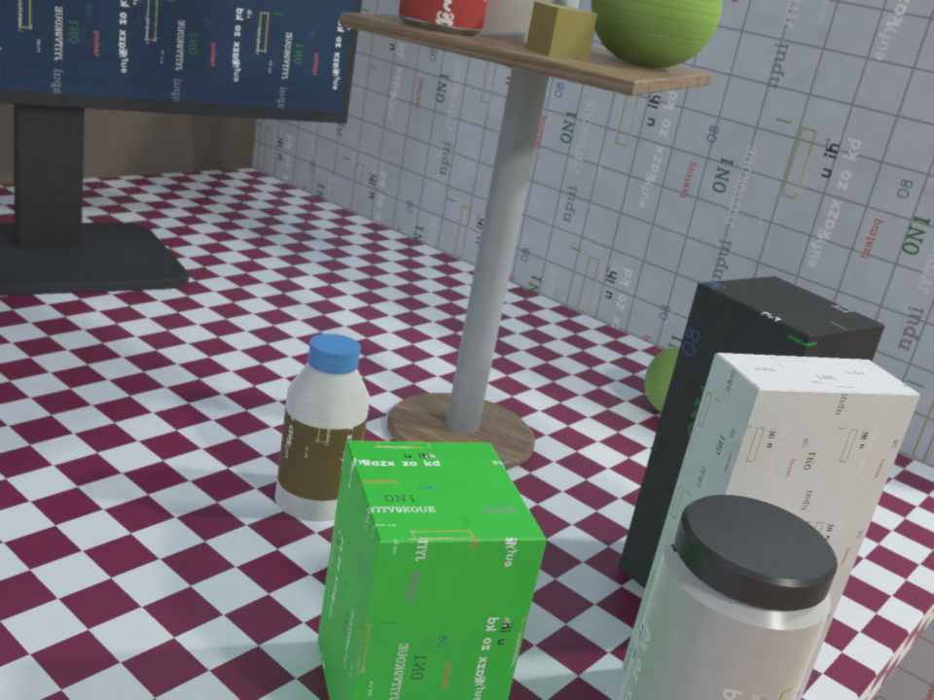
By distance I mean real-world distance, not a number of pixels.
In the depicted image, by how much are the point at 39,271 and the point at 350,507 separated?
0.55 meters

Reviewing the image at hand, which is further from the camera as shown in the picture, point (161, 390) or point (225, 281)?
point (225, 281)

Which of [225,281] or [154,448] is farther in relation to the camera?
[225,281]

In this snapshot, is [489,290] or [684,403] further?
[489,290]

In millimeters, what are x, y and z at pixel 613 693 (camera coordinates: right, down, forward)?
(76, 178, 506)

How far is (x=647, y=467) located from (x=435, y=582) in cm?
21.8

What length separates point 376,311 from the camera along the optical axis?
943mm

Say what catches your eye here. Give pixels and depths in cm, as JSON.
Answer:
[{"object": "jar", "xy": [733, 605], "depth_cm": 37.7}, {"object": "bottle", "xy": [320, 427], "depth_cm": 57.6}]

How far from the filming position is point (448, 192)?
1.13m

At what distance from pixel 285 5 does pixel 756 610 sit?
0.76 m

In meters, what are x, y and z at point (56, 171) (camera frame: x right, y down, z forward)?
(-0.375, -0.163, 0.893)

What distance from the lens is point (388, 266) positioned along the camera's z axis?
3.519ft

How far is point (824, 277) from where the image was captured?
86.4cm

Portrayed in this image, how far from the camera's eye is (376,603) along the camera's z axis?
15.76 inches

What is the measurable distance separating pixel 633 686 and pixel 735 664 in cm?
5.6

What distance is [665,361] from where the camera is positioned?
0.82 metres

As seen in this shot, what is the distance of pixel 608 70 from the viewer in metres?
0.56

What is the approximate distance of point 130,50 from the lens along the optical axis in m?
0.87
